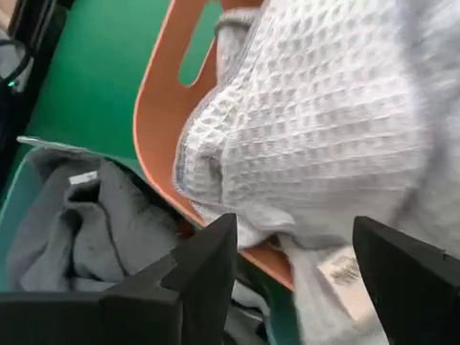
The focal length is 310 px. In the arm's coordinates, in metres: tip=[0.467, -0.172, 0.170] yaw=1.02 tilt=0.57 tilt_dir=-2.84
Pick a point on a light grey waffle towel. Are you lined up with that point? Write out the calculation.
Light grey waffle towel: pixel (300, 162)
Going straight down, the gripper lands at: (326, 216)
Error right in the picture ≈ -0.007 m
Error up in the picture ≈ 0.024 m
Picture right, in the arm's axes = (cos(yaw), sin(yaw)) = (cos(1.02), sin(1.02)) = (0.523, 0.852)
Picture up, in the arm's axes = (-sin(yaw), cos(yaw)) = (-0.852, 0.523)
Move = error right * picture right + error up * picture up = -0.007 * (0.523, 0.852) + 0.024 * (-0.852, 0.523) = (-0.024, 0.007) m
Goal = tip + move = (0.467, -0.172) + (-0.024, 0.007) = (0.443, -0.165) m
Length of the move = sqrt((-0.024)^2 + 0.007^2) = 0.025 m
Lined up (within 0.02 m)? 0.025 >= 0.02, so no
